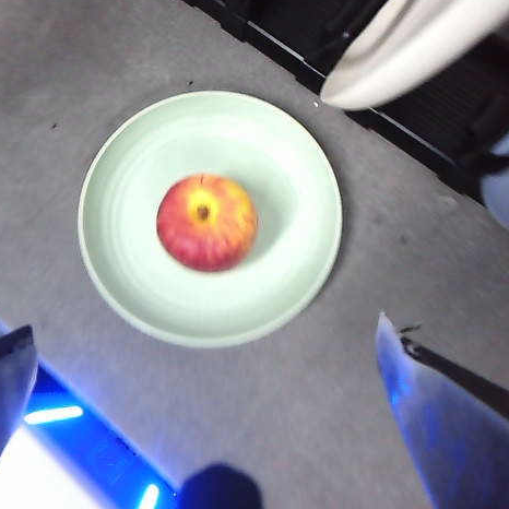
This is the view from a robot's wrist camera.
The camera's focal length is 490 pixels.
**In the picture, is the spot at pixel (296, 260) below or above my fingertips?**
above

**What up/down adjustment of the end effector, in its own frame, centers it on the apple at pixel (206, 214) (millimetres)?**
down by 26 millimetres

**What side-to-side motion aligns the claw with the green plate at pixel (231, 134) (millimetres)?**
right by 16 millimetres

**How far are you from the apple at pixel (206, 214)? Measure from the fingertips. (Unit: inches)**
7.7 inches

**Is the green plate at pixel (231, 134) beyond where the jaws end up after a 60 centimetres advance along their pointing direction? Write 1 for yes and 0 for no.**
0

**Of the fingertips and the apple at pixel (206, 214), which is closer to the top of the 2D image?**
the apple at pixel (206, 214)

